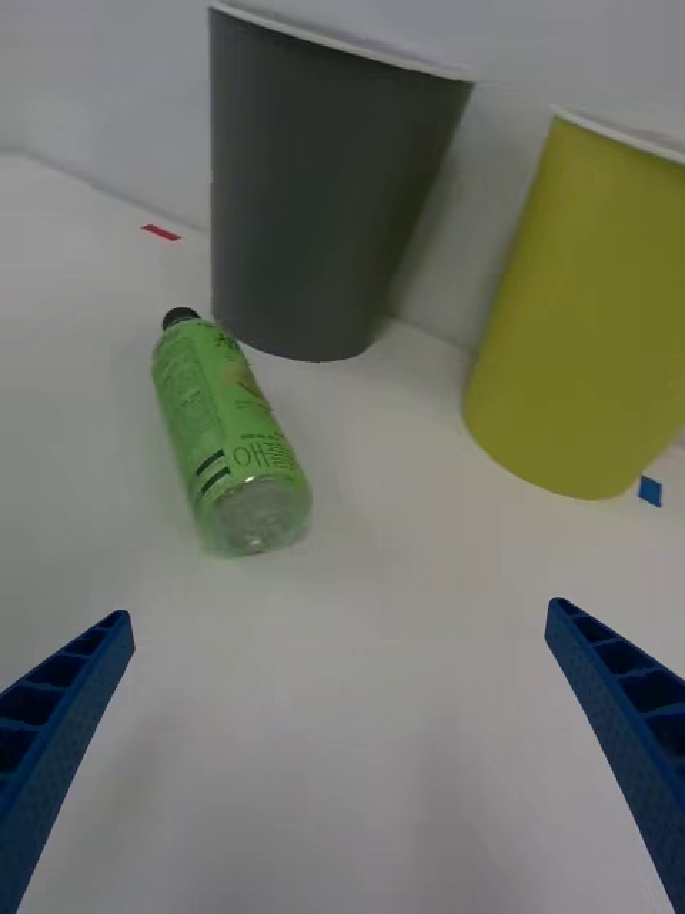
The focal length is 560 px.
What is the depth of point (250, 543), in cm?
31.0
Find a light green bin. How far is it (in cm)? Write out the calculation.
Position in the image: (594, 310)
Edges: (547, 491), (660, 143)
Span in pixels = sqrt((660 - 547)^2 + (491 - 143)^2) = 366 px
Physical span ≈ 23.7 cm
Depth = focal length * physical span / span in pixels = 560 * 23.7 / 366 = 36.3 cm
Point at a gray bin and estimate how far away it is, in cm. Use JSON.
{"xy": [326, 197], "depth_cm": 39.4}
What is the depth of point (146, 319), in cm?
48.5
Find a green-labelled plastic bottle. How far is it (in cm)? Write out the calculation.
Position in the image: (230, 436)
Edges: (172, 448), (271, 413)
Span in pixels = sqrt((271 - 172)^2 + (448 - 413)^2) = 105 px
Physical span ≈ 6.0 cm
Depth = focal length * physical span / span in pixels = 560 * 6.0 / 105 = 32.0 cm
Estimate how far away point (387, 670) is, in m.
0.283
